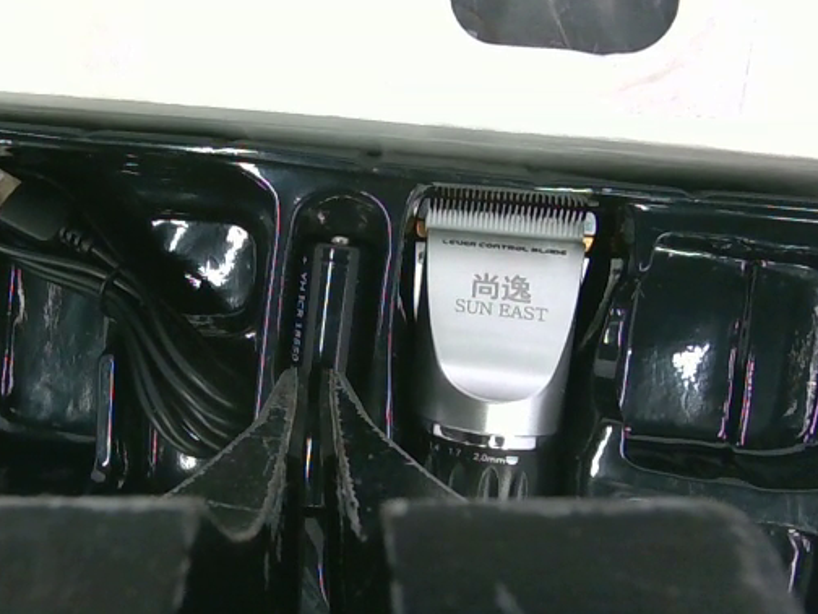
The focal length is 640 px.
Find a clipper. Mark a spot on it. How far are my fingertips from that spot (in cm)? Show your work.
Where the fingertips would meet: at (314, 386), depth ≈ 14.9 cm
Clipper: at (505, 254), depth ≈ 15.5 cm
Ahead = object depth − fingertip depth = 15.5 − 14.9 = 0.6 cm
Right of the fingertips ≈ 4.7 cm
Down from the fingertips ≈ -3.1 cm
Distance = √(ahead² + right² + down²) = √(0.6² + 4.7² + (-3.1)²) = 5.7 cm
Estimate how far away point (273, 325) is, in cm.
15.0
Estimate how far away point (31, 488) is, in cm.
18.8
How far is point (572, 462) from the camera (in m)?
0.148
